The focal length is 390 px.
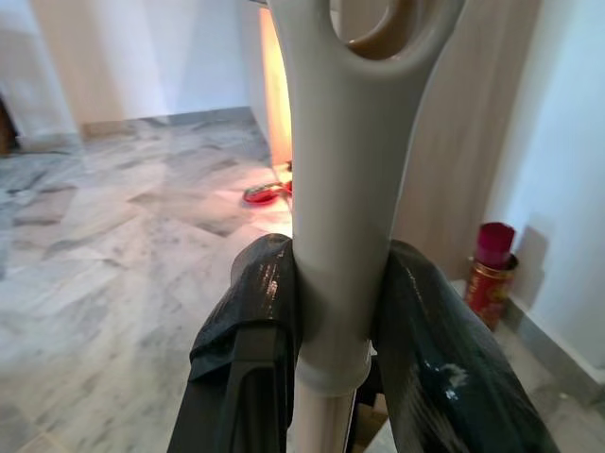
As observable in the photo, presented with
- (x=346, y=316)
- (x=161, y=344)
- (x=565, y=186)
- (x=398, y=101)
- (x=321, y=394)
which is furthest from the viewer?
(x=161, y=344)

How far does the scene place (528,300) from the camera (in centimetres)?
93.4

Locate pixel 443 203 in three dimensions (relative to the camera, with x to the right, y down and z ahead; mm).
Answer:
(363, -53, 997)

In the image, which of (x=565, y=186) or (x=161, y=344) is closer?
(x=565, y=186)

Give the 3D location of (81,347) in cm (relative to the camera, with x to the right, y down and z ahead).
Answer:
(-57.7, 32.3, 100.5)

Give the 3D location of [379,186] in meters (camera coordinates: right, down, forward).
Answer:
(0.013, -0.007, 0.068)

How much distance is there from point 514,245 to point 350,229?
3.355 ft

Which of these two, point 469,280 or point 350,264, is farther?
point 469,280

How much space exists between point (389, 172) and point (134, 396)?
993 mm

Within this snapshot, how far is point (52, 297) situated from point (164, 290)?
339 millimetres

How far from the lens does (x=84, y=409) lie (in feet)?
2.83

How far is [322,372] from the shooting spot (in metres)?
0.10

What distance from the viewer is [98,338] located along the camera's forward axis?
1030 millimetres

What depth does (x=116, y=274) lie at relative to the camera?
4.123ft

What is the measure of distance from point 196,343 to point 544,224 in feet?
3.19

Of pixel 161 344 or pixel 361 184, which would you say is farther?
pixel 161 344

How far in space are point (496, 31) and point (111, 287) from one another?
1240 mm

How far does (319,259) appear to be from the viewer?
7.6 cm

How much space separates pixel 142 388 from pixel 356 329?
0.97 metres

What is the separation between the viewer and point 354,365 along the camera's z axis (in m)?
0.09

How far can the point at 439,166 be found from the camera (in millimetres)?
932

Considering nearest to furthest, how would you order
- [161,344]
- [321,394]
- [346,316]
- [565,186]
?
[346,316] < [321,394] < [565,186] < [161,344]

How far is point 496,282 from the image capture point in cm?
88.8
